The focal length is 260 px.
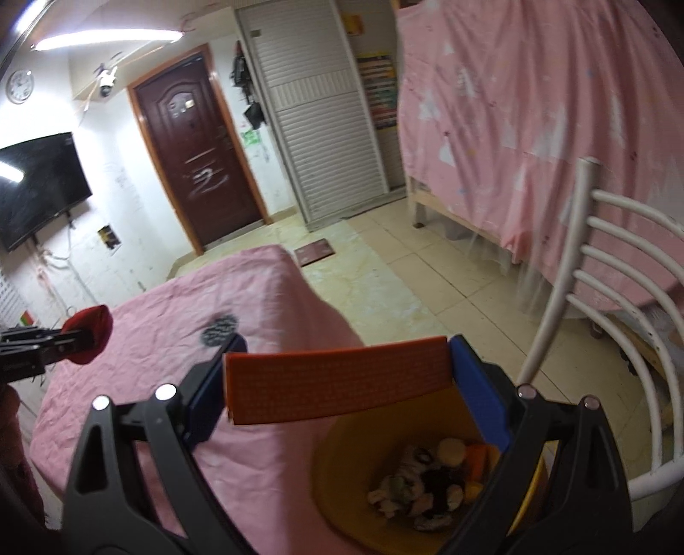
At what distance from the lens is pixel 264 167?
2.338 m

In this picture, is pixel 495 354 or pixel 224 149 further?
pixel 224 149

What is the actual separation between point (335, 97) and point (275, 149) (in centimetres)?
61.0

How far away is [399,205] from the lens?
2158 millimetres

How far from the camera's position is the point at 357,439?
0.270m

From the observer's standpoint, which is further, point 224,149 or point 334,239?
point 224,149

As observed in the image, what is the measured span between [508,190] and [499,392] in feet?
3.705

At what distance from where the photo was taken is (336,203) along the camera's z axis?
84.28 inches

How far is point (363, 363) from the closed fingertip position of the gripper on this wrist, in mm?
41

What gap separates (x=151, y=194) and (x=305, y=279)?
2.631 meters

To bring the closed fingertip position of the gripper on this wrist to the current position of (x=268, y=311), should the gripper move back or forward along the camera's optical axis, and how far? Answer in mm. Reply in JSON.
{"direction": "forward", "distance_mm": 135}

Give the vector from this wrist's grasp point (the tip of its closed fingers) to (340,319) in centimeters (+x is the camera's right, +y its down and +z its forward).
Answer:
(-1.1, 4.4, 29.0)

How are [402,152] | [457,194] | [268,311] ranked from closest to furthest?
[268,311]
[457,194]
[402,152]

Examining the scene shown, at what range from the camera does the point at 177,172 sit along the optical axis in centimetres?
210.2

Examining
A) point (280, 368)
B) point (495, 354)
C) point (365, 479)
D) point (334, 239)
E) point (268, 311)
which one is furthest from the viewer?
point (334, 239)

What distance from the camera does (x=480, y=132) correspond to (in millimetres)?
971

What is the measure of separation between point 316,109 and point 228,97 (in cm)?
96.0

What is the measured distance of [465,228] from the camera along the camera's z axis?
1.454 m

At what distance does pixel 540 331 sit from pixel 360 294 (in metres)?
1.114

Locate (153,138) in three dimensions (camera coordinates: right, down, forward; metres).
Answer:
(-1.904, -1.295, 1.829)

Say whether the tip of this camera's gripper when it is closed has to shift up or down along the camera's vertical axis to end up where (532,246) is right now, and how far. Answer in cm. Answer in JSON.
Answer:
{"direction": "up", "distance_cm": 12.3}

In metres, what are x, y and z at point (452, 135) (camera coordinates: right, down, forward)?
(0.510, -0.644, 1.076)

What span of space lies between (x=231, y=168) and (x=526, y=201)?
98.47 inches

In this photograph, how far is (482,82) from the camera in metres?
0.824

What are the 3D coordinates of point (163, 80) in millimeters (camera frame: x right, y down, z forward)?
(-1806, -1858, 1594)

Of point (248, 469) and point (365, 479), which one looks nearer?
point (248, 469)

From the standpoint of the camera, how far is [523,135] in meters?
0.742
